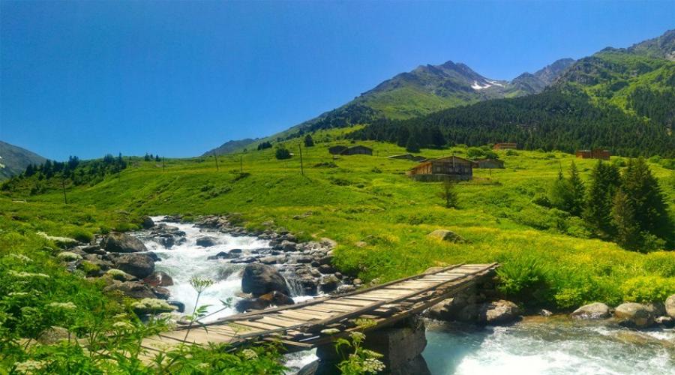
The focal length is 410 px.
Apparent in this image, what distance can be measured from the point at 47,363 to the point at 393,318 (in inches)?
378

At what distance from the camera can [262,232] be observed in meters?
41.2

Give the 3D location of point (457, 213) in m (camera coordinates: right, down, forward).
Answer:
(14.46, 3.13, 49.81)

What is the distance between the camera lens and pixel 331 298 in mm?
15125

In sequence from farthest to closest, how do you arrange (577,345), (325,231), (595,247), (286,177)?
(286,177), (325,231), (595,247), (577,345)

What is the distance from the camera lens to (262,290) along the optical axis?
20719 millimetres

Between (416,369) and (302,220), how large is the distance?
103ft

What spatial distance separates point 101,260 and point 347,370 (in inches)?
855

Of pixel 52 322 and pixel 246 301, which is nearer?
pixel 52 322

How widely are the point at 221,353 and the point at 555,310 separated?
18.1 metres

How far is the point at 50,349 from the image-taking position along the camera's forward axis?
4.53 metres

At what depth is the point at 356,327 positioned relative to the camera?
451 inches

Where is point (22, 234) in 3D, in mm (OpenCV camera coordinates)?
(-19378, 2887, 25375)

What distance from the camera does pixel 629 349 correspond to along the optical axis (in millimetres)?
14547

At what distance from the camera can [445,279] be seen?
60.7ft

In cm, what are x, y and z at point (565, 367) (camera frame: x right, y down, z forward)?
(735, 580, 1330)

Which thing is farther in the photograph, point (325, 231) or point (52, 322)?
point (325, 231)

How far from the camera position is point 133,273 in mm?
21891

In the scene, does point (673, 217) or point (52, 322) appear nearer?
point (52, 322)

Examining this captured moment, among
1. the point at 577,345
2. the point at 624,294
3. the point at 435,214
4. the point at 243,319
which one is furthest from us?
the point at 435,214

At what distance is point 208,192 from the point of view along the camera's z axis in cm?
7144

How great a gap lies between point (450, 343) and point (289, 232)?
24.3 meters

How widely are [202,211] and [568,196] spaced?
53.1 m
